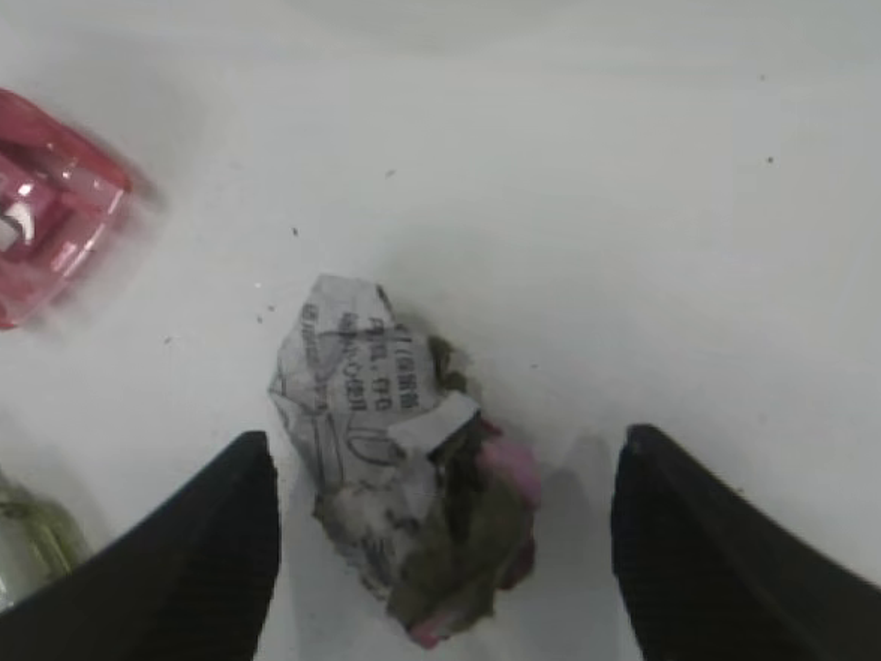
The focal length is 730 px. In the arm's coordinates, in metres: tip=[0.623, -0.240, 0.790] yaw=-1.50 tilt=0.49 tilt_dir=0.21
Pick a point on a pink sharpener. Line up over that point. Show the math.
Pink sharpener: at (26, 206)
Spot straight below the gripper: (440, 450)
Error right in the picture ~ -0.071 m
Error up in the picture ~ 0.042 m
Picture right, in the arm's axes = (cos(yaw), sin(yaw)) = (cos(-1.50), sin(-1.50)) = (0.071, -0.997)
Picture up, in the arm's axes = (-sin(yaw), cos(yaw)) = (0.997, 0.071)
Move = error right * picture right + error up * picture up = -0.071 * (0.071, -0.997) + 0.042 * (0.997, 0.071) = (0.037, 0.074) m
Goal = tip + move = (0.623, -0.240) + (0.037, 0.074) = (0.660, -0.166) m
Length of the move = sqrt(0.037**2 + 0.074**2) = 0.083 m
Lined up before the move (within 0.02 m)? 0.083 >= 0.02, so no
